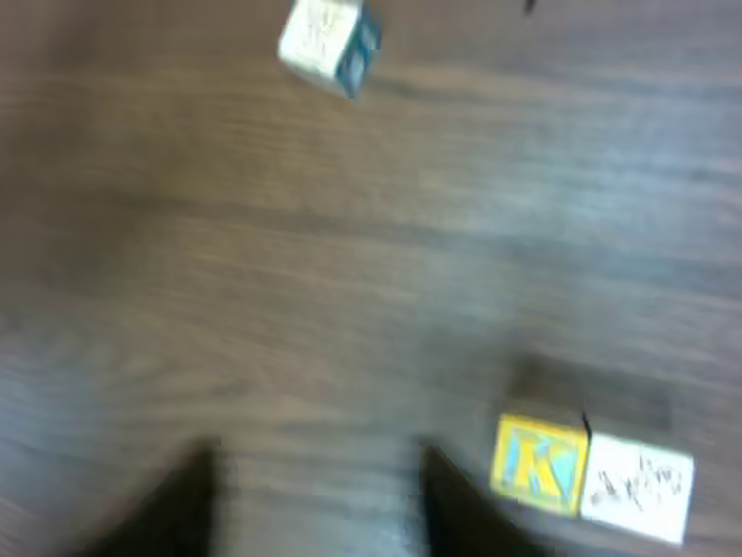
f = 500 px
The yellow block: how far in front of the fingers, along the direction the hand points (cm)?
7 cm.
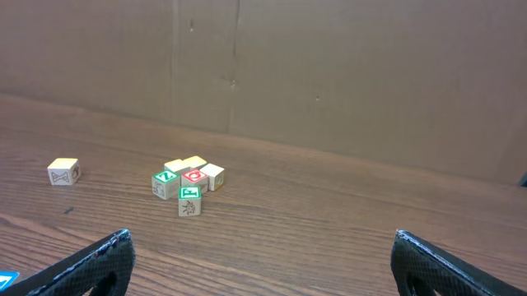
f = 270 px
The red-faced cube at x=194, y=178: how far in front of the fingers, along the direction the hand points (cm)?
28 cm.
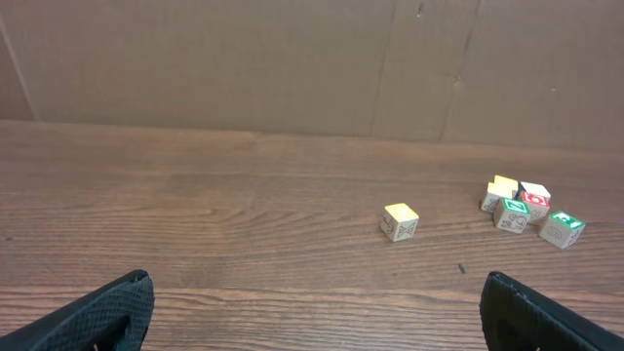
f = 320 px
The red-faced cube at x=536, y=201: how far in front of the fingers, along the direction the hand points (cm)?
29 cm.
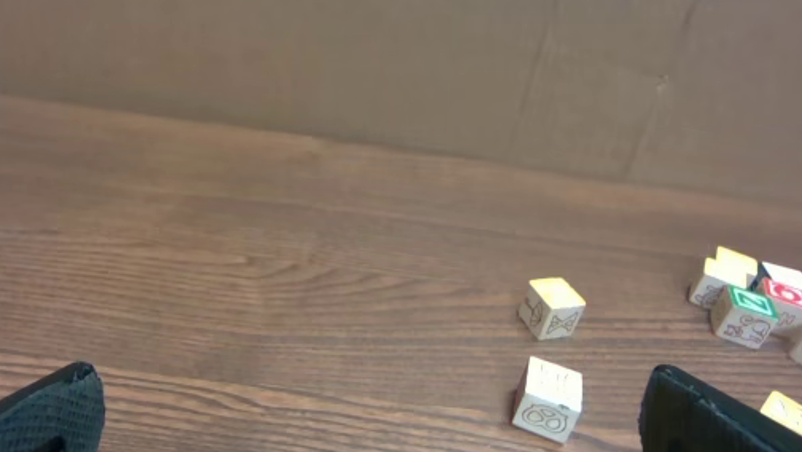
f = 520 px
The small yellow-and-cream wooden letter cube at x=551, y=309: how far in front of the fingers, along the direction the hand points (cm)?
21 cm.
